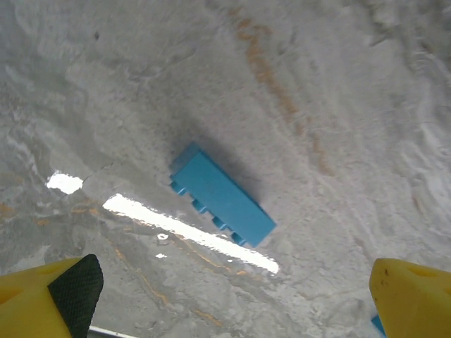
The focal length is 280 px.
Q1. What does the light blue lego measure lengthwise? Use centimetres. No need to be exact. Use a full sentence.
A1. A ruler laid along the light blue lego would read about 7 centimeters.

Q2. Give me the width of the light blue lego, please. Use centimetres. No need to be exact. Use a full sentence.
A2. A grasp on the light blue lego requires a jaw opening of about 2 centimeters.

